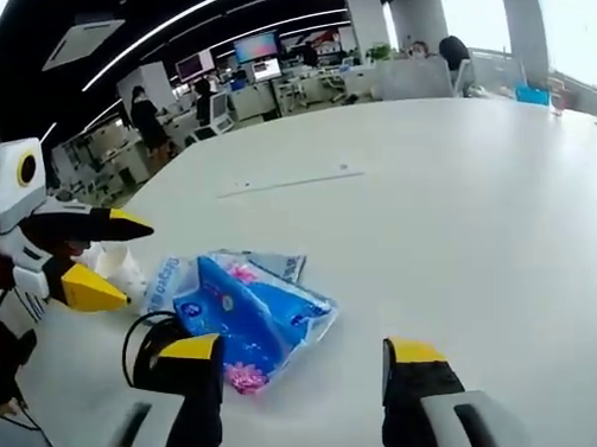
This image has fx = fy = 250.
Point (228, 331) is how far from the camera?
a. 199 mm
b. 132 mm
a
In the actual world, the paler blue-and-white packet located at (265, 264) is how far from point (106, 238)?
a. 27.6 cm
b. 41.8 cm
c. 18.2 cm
c
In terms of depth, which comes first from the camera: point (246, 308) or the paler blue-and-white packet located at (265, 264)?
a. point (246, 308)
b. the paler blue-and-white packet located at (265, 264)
a
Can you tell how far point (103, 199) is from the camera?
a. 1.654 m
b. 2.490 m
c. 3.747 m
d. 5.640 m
c
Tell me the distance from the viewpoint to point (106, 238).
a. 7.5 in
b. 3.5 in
a
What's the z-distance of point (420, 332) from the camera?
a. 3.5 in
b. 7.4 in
b
